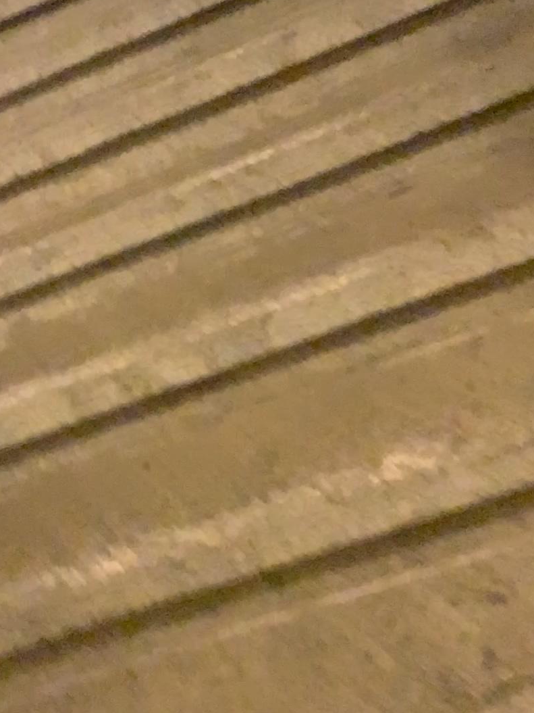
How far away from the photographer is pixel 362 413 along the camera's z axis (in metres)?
1.47

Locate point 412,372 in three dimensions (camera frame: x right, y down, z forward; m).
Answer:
(0.20, 0.02, 1.51)

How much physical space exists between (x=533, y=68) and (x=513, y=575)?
3.05 ft

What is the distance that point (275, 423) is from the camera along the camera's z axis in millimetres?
1531

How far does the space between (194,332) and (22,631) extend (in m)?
0.52

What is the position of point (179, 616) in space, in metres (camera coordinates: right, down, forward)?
(-0.12, 0.35, 1.44)

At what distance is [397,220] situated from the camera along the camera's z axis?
5.66 feet

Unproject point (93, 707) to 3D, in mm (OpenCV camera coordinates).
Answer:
(-218, 439, 1351)

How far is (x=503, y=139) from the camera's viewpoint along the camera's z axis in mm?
1770

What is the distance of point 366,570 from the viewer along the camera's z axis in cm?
140

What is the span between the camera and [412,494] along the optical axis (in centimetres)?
132

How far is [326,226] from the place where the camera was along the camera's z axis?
1778 millimetres

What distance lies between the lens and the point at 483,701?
111 cm

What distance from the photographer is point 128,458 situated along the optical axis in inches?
62.7
